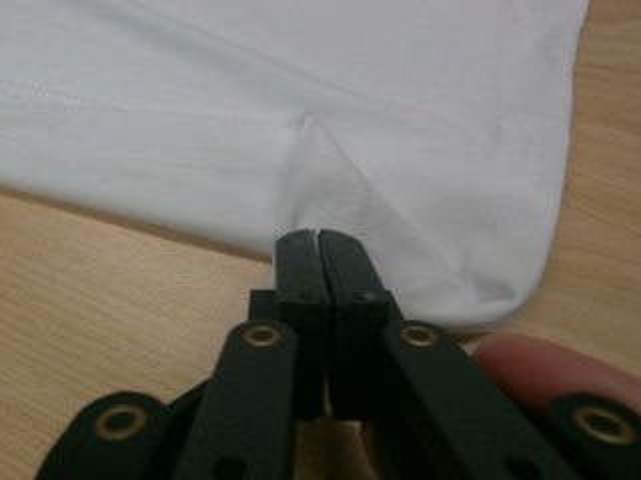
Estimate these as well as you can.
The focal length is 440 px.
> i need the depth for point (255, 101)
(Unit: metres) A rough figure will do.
about 0.15 metres
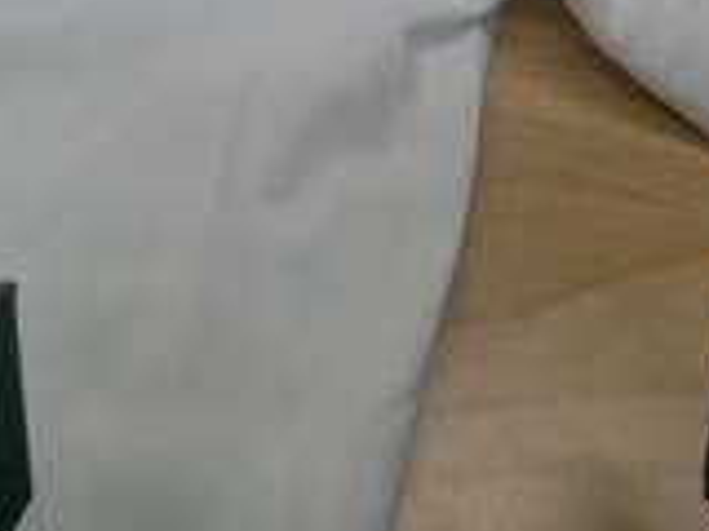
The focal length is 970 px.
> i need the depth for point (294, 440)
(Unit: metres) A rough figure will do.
about 0.12 metres
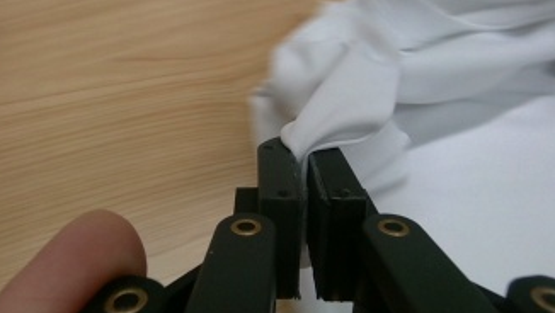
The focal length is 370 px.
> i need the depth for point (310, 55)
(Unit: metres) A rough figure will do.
about 0.14 metres
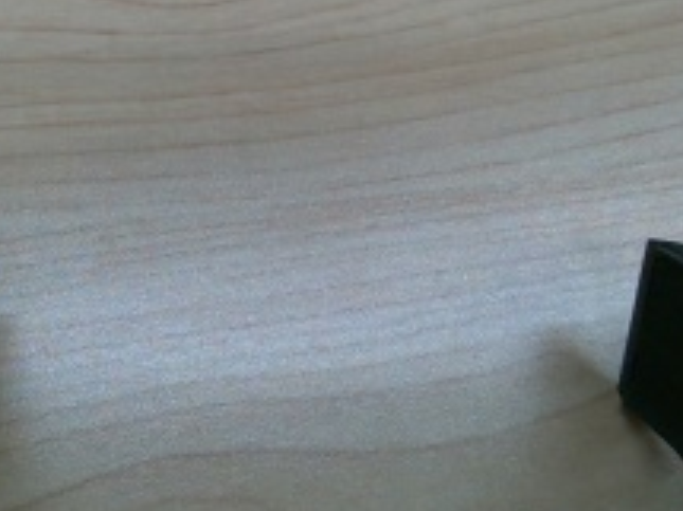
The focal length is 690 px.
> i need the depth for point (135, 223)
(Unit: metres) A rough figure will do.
about 0.11 metres
